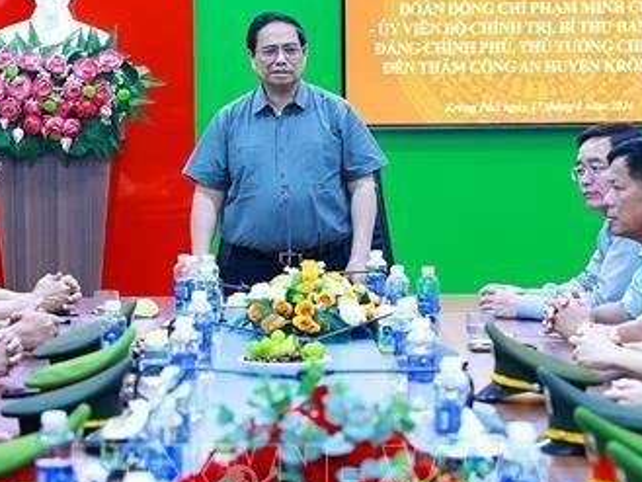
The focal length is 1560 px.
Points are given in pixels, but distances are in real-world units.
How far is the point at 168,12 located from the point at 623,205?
3.20 m

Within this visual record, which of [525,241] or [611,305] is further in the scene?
[525,241]

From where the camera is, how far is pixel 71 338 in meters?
3.63

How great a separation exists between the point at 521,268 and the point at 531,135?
62 centimetres

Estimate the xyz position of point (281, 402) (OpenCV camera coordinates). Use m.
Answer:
(-0.05, 0.22, 2.13)

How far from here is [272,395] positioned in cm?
215

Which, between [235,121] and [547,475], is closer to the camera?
[547,475]

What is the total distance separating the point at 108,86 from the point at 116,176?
93 centimetres

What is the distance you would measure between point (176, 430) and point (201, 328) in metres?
1.17

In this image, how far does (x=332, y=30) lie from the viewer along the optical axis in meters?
7.08

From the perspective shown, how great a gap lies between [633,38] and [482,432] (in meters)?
4.72

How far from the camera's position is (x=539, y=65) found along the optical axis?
700 cm

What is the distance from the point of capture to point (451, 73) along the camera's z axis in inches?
276

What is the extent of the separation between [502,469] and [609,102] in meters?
4.89

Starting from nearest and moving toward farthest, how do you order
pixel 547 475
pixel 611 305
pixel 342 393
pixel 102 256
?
pixel 342 393, pixel 547 475, pixel 611 305, pixel 102 256

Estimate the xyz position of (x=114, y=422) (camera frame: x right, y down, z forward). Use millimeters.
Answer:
(-354, 311, 2671)

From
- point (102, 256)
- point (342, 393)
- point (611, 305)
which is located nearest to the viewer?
point (342, 393)

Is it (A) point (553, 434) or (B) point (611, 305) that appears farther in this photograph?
(B) point (611, 305)

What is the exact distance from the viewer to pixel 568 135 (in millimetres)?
7107

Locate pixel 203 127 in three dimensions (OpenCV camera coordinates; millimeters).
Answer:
(-532, -514, 7089)

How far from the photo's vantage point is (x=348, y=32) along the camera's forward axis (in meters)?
7.00

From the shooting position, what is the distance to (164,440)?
249 cm

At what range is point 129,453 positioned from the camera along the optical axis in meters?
2.46
